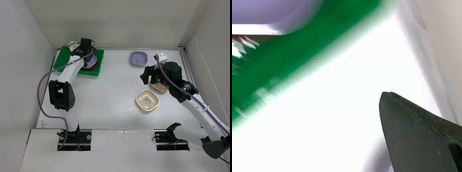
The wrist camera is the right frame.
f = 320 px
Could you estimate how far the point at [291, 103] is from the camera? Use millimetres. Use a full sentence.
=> The point at [291, 103] is at a depth of 369 millimetres.
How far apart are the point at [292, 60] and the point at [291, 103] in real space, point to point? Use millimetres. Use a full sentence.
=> Going straight from the point at [292, 60] to the point at [291, 103] covers 89 millimetres.
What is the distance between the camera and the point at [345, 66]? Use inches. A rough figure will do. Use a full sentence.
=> From the lens, the point at [345, 66] is about 16 inches away.
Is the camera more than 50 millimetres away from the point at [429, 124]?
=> yep
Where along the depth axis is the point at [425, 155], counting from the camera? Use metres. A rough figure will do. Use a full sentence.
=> Seen from the camera, the point at [425, 155] lies at a depth of 0.11 metres.
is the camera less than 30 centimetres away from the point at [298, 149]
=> nope
